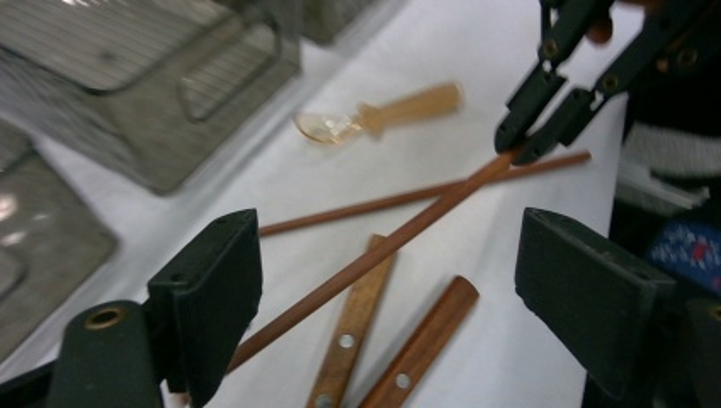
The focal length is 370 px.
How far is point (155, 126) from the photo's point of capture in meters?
0.181

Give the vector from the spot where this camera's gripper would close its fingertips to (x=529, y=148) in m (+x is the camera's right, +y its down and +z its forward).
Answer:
(0.066, -0.032, 0.050)

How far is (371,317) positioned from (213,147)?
0.143m

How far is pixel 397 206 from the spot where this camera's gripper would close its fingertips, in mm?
113

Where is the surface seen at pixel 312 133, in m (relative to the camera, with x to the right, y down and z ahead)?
(-0.033, -0.049, 0.254)

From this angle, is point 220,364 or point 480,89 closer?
point 220,364

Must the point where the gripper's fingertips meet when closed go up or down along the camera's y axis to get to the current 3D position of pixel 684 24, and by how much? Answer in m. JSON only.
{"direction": "up", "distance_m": 0.068}

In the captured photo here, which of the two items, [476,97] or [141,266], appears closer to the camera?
[141,266]

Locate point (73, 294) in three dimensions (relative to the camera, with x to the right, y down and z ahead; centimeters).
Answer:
(-14.0, 4.4, 17.9)

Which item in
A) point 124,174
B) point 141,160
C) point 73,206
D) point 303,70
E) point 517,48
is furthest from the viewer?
point 517,48

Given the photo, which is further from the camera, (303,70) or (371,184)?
(303,70)

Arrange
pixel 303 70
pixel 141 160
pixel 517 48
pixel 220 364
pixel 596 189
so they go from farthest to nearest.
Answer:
1. pixel 517 48
2. pixel 303 70
3. pixel 596 189
4. pixel 141 160
5. pixel 220 364

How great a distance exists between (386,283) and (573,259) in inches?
5.05

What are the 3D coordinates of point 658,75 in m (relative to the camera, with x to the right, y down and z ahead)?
(0.108, -0.047, 0.133)

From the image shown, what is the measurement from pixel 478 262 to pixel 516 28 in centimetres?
26.8

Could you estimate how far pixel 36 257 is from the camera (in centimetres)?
15.2

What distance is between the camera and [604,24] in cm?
15.9

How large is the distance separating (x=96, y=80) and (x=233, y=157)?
12.3 cm

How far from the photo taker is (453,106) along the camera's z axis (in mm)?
275

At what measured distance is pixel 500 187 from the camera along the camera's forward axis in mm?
241

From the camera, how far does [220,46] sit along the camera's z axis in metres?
0.195

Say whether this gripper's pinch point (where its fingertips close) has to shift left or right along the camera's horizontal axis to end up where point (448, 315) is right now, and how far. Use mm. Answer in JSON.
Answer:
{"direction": "right", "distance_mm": 33}

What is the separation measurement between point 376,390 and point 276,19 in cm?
21.5

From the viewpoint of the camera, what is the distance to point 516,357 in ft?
0.593

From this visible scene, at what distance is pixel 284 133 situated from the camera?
0.252m

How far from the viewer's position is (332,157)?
244mm

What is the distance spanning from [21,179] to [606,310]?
18.3 cm
